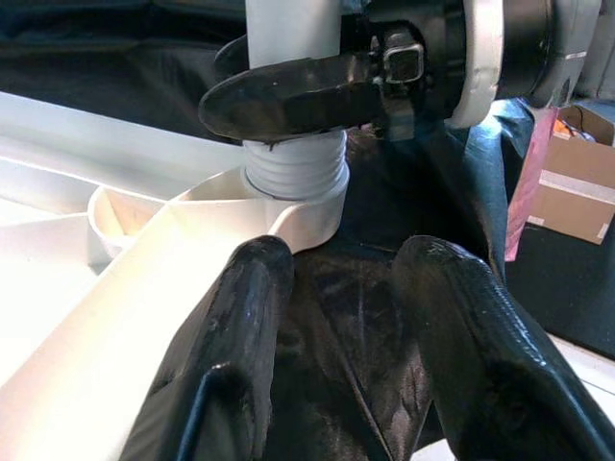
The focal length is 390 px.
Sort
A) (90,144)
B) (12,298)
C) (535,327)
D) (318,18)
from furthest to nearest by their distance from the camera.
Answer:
(90,144) > (12,298) > (318,18) > (535,327)

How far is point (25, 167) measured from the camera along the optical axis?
0.683 ft

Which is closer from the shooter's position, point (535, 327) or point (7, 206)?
point (535, 327)

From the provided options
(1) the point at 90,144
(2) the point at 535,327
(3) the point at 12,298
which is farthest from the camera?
(1) the point at 90,144

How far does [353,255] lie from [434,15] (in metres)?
0.117

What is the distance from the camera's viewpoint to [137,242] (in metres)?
0.157

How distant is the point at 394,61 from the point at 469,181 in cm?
11.5

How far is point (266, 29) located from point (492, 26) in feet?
0.239

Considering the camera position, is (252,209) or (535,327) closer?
(535,327)

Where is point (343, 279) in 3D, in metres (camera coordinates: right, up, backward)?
(0.016, -0.025, -0.195)

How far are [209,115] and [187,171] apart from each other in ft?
0.256

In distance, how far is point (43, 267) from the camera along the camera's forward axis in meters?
0.179

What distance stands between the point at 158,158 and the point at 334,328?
0.135 metres

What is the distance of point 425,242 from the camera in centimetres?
9.0

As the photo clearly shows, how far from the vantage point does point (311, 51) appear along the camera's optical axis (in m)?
0.135

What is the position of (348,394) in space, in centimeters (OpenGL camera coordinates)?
(1.5, -6.7, -15.8)

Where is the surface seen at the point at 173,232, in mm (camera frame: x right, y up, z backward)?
(-61, -2, -174)

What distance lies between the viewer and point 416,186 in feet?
0.785

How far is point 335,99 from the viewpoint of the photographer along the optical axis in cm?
13.3

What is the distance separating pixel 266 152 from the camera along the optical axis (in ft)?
0.545

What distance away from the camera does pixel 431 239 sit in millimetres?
90

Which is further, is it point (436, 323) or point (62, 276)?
point (62, 276)

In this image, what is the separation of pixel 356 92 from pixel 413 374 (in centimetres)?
11.7
